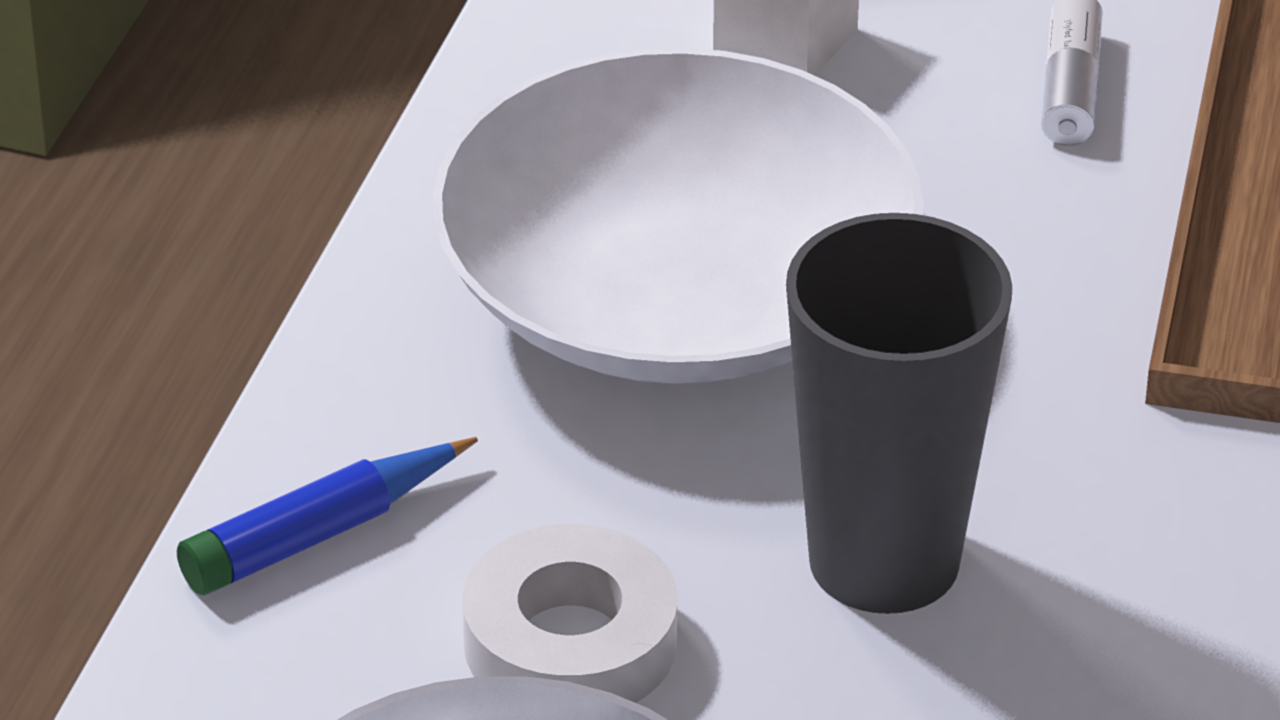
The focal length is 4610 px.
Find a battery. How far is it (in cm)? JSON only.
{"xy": [1072, 71], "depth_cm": 160.0}
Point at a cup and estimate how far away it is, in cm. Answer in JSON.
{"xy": [893, 408], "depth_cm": 135.9}
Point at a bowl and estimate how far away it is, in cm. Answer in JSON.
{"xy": [660, 206], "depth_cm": 156.7}
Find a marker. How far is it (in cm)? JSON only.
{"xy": [306, 516], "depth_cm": 143.5}
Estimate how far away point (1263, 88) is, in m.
1.618
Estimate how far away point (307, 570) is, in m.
1.440
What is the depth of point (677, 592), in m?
1.434
